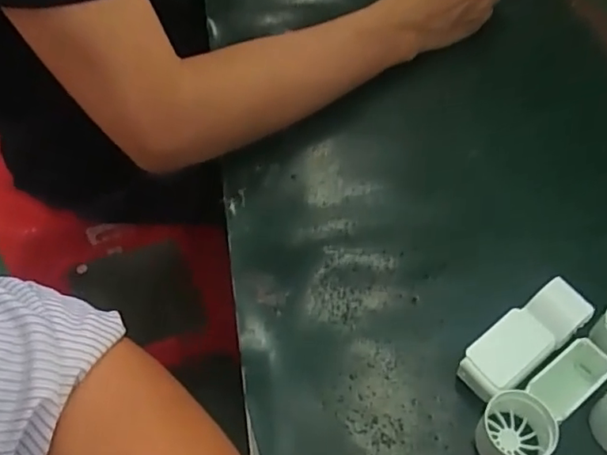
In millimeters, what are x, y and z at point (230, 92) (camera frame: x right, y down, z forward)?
(-60, -111, 470)

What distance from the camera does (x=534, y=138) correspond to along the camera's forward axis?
533 mm

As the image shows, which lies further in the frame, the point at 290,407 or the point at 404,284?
the point at 404,284

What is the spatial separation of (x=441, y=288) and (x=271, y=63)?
0.772 feet

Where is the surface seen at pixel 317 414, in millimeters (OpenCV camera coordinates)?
(9, 116, 352)

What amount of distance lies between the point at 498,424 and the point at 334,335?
0.384ft

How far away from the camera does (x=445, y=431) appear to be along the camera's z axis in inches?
13.51

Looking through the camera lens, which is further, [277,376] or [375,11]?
[375,11]

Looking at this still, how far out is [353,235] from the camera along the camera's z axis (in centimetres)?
43.1

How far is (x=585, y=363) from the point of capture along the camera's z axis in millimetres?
357

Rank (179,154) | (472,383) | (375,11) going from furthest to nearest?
1. (375,11)
2. (179,154)
3. (472,383)

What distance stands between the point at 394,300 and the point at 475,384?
0.08 meters

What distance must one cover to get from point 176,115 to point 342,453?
28.4 cm

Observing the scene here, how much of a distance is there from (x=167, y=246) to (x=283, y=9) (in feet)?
1.35

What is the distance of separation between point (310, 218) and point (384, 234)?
0.189 feet

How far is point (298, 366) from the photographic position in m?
0.37

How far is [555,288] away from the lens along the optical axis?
1.165 ft

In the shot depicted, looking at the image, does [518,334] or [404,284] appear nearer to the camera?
[518,334]

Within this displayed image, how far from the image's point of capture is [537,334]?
34.8 cm

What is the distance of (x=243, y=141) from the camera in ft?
1.59

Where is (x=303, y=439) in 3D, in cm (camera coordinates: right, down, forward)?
(0.0, 12.9, 34.4)

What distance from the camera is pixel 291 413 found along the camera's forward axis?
352 millimetres

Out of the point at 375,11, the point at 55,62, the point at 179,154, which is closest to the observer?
the point at 55,62
